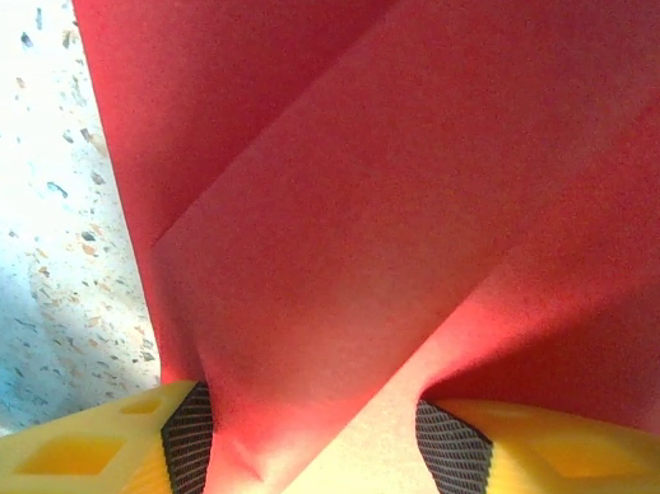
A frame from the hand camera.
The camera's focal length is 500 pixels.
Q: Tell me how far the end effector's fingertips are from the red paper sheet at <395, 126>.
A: 5.6 cm
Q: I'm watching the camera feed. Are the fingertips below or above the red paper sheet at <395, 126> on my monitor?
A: below
